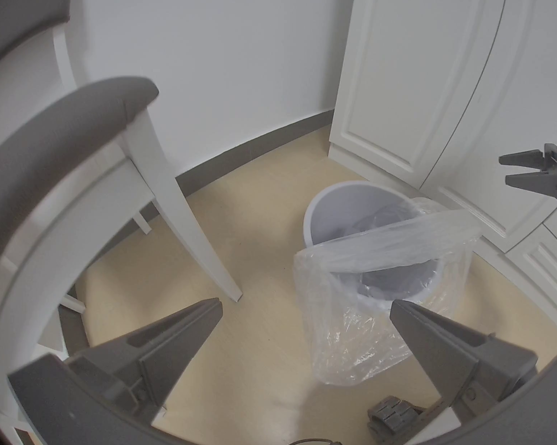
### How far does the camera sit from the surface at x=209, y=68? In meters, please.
I'd say 0.409 m.

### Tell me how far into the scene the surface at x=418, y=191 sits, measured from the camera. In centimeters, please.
The camera is 52.5 cm from the surface at x=418, y=191.

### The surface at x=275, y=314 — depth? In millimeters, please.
It's roughly 412 mm from the lens.

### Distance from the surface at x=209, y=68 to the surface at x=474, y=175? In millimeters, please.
Somewhere around 813 mm.

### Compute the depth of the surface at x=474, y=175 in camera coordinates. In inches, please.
13.4 in, roughly.

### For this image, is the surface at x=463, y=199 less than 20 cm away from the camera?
No

